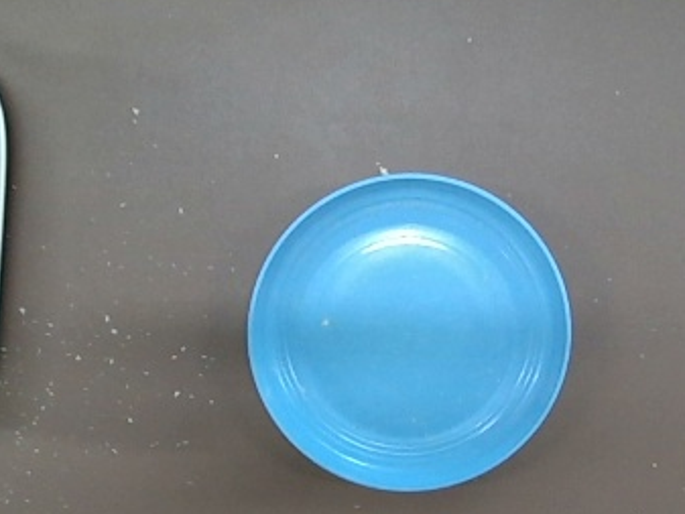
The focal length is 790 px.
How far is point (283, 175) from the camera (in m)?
0.486
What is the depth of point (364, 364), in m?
0.505
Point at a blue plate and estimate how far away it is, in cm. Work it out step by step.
Position in the image: (409, 309)
Edge pixels: (248, 333), (570, 333)
Size in pixels = 570 - 248 = 322 px
Real size ≈ 19.7 cm
Distance from the camera = focal length · real size / size in pixels = 790 · 19.7 / 322 = 48.3 cm
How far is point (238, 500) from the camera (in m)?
0.529
